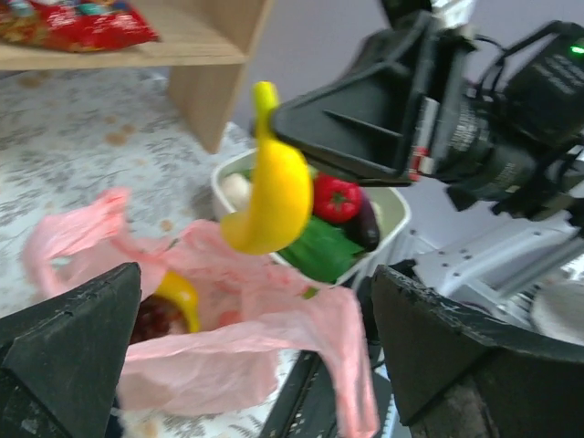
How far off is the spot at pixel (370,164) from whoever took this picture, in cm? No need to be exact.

23

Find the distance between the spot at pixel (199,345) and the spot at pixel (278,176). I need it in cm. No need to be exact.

16

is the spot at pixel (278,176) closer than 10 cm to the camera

no

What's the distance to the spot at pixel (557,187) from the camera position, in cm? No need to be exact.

31

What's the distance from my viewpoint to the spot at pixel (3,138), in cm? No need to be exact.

59

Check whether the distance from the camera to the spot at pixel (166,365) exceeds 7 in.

yes

